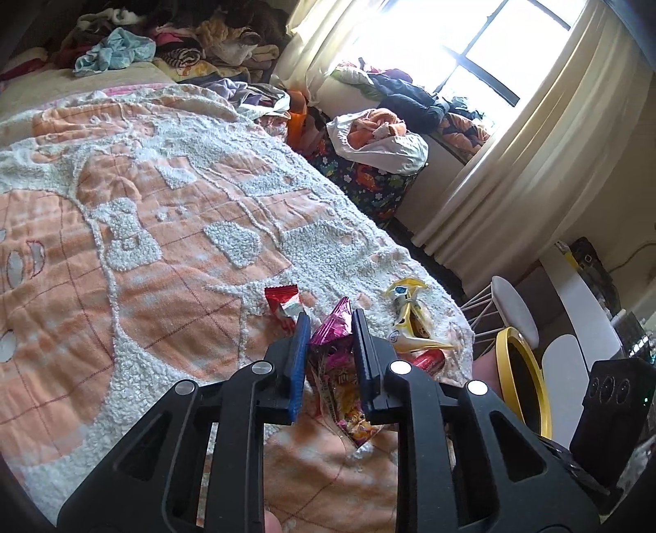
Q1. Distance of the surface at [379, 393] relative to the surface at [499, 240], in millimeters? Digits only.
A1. 1482

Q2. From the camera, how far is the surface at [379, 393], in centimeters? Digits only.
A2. 7.1

